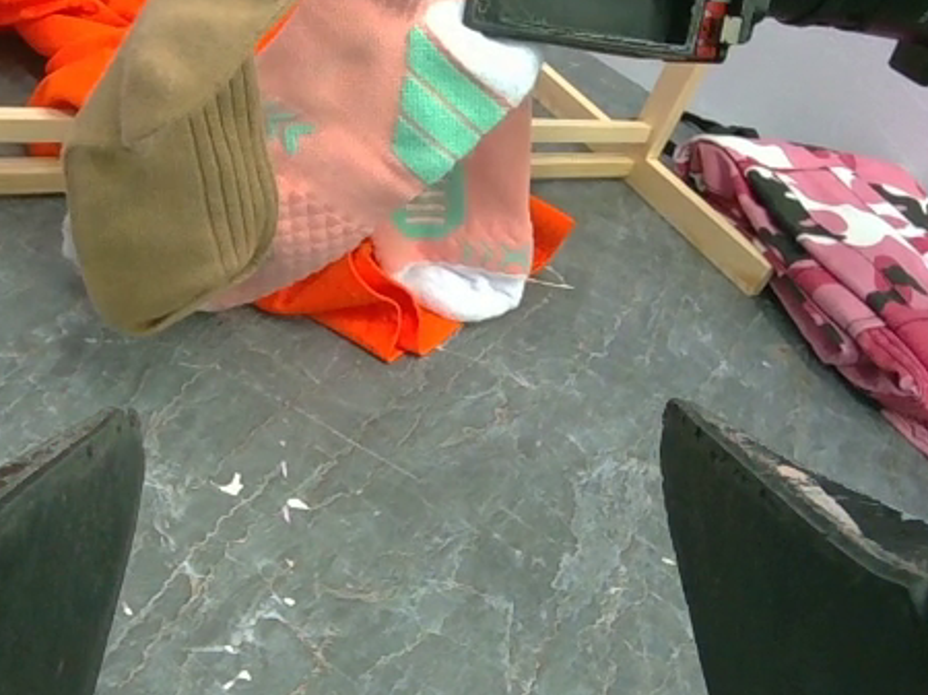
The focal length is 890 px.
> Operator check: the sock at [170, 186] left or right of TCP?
left
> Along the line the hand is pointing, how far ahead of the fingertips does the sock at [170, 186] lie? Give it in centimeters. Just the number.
11.8
